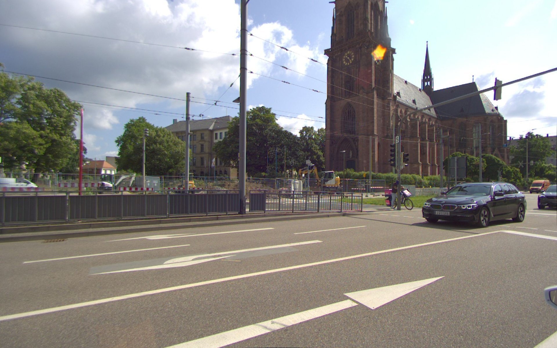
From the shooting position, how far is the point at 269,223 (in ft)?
33.9

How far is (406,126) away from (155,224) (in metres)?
66.3

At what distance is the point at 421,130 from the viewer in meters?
68.9

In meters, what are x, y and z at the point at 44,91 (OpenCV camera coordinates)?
(-42.16, -14.50, 51.01)

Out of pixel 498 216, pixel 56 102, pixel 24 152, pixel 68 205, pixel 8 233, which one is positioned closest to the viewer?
pixel 8 233

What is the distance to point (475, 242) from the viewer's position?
671cm

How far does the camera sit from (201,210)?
10.6 m

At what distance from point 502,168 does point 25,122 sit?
93.8 m

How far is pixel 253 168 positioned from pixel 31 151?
1672 inches

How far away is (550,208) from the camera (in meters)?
15.7

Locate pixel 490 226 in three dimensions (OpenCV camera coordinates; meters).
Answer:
(6.53, 1.51, 8.89)

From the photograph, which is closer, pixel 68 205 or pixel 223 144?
pixel 68 205

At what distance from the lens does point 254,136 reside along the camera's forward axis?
64.7 meters

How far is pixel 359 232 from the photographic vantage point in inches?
322

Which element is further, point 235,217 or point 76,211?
point 235,217

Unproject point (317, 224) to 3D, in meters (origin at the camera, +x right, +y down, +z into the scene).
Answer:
(1.30, 1.61, 9.95)

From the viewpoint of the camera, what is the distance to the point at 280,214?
466 inches

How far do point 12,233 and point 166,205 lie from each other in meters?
4.04

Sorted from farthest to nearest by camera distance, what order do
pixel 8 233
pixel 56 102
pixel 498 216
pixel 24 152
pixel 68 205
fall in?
pixel 56 102, pixel 24 152, pixel 498 216, pixel 68 205, pixel 8 233

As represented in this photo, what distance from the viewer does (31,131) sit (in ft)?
149

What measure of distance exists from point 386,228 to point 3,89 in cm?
6320

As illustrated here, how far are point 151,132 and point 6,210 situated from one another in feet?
240

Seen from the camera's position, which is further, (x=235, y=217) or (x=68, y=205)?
(x=235, y=217)
